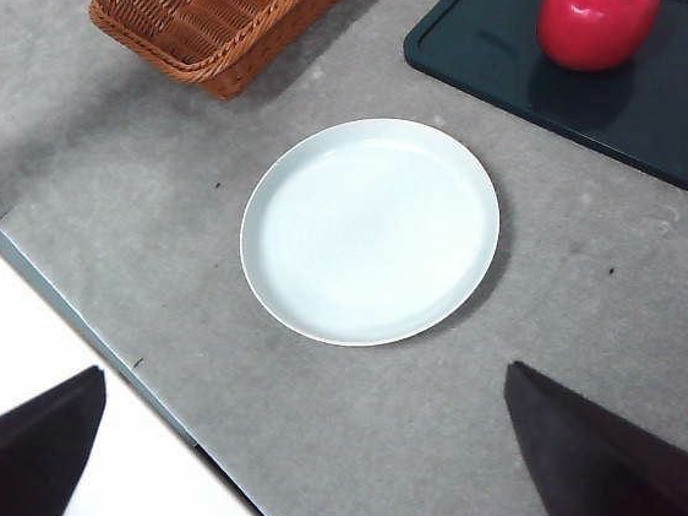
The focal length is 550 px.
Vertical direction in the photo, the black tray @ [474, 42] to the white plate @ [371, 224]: down.
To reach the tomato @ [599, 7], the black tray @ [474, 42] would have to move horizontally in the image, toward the right.
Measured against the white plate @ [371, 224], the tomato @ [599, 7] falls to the right in the image.
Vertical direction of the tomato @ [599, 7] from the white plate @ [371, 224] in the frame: up
